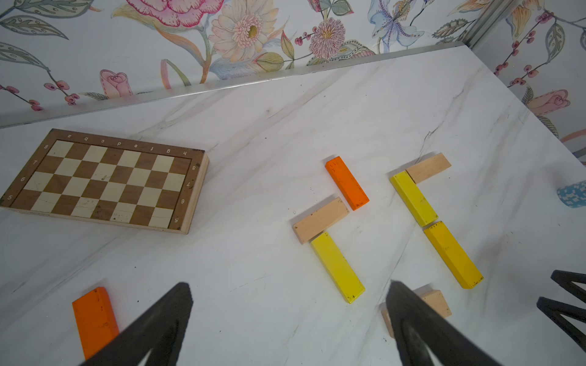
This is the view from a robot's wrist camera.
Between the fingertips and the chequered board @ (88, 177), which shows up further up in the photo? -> the chequered board @ (88, 177)
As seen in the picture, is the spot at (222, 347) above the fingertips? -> no
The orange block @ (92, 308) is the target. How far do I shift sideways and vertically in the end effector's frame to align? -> left: 23.5 cm and down: 15.2 cm
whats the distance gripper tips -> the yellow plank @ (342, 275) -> 21.5 cm
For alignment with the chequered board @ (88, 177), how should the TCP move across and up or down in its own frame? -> left: 28.8 cm and down: 4.3 cm
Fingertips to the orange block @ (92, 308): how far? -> 29.4 cm
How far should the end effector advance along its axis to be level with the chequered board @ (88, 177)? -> 20.0 cm
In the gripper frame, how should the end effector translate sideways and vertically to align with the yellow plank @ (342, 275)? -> right: 7.2 cm and down: 15.2 cm
